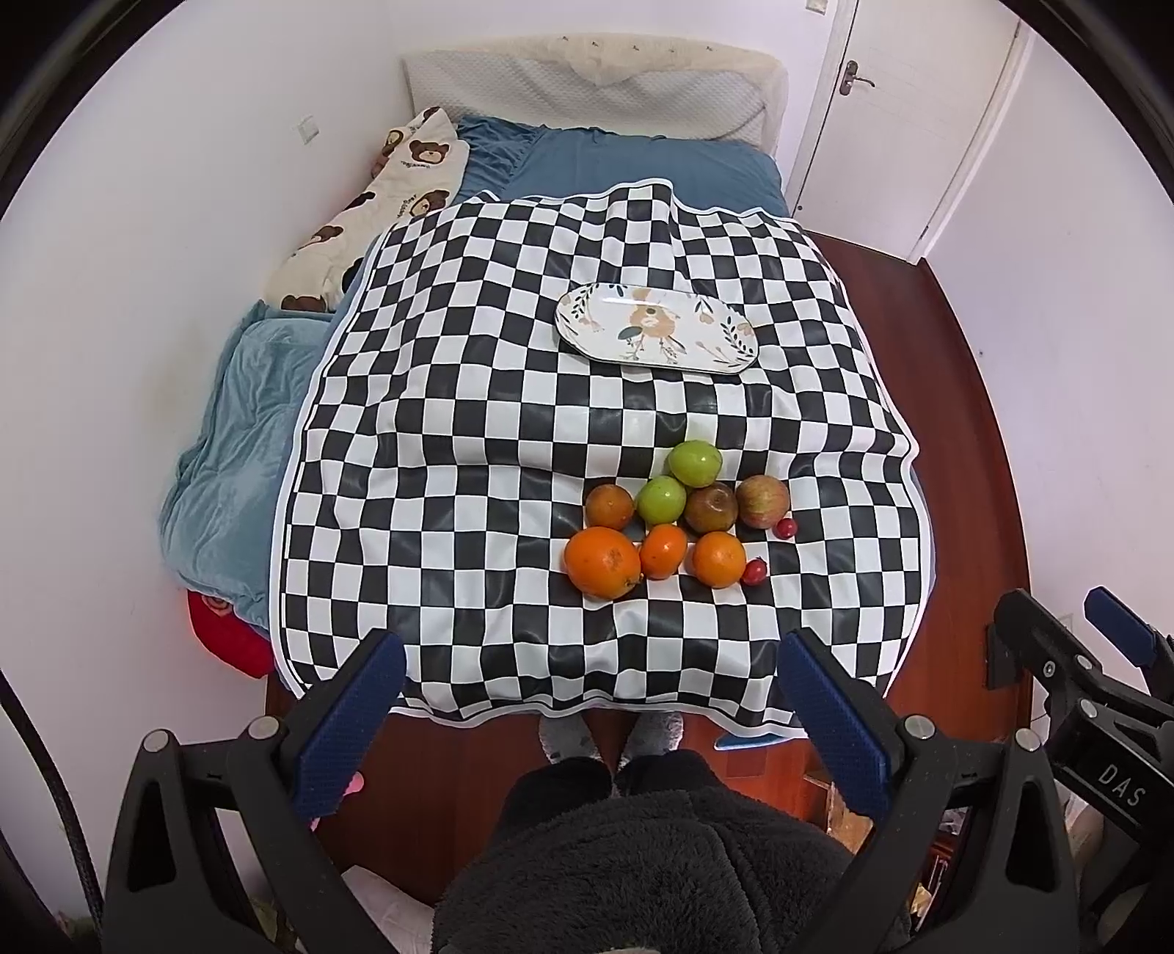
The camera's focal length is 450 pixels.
Question: distance camera the large orange
Answer: 0.463m

Question: Compare the depth of the oval floral plate and the bed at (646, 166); which is closer to the camera?
Answer: the oval floral plate

Question: Quick one: depth of the reddish apple at (764, 501)?
Answer: 0.504m

Question: Depth of the small red fruit from the viewer?
Answer: 0.494m

Question: Would you mind estimating how wide the large orange is?
Answer: 0.084m

Question: Across, is the green apple at (661, 500) bigger than 0.04m? True or false?
Answer: true

Question: In this image, is the brownish apple at (710, 508) narrower than 0.04m? True or false?
Answer: false

